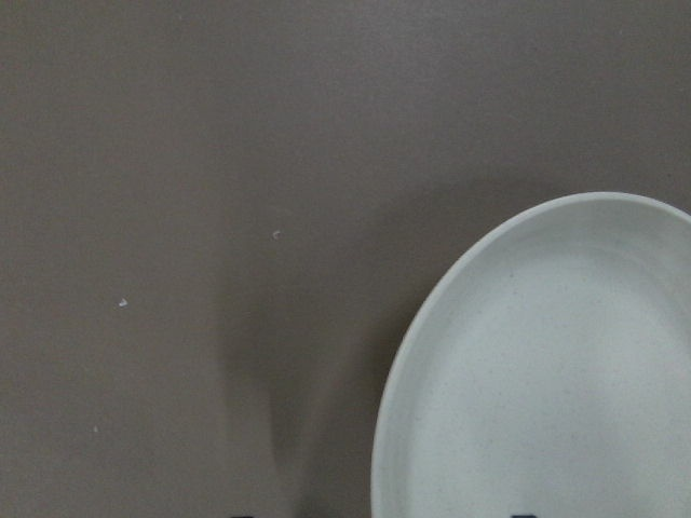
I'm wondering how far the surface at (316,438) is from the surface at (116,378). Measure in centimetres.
7.1 centimetres

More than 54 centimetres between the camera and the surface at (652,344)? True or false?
false

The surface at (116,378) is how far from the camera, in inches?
6.3 inches

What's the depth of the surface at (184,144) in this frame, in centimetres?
16.8 centimetres

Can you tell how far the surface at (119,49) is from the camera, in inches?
6.4 inches

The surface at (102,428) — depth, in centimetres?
15.9 centimetres

